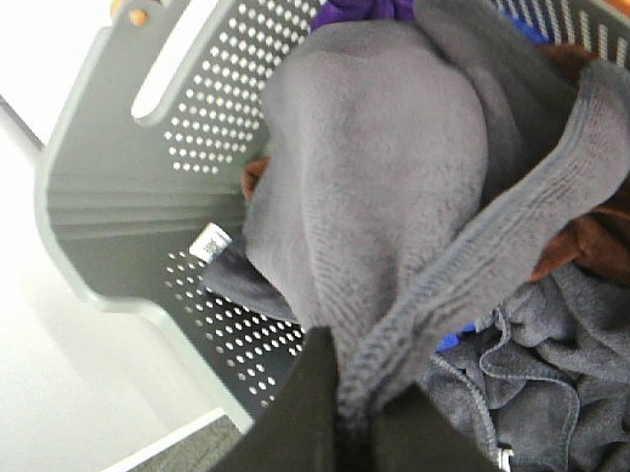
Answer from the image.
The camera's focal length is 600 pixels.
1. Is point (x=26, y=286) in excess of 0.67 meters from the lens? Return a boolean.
false
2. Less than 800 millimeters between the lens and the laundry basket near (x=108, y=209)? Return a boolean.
true
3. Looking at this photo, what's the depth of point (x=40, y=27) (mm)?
604 millimeters
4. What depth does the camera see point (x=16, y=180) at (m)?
0.586 meters
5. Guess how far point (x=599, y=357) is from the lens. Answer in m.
0.306 meters
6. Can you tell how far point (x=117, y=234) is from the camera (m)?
0.381 meters
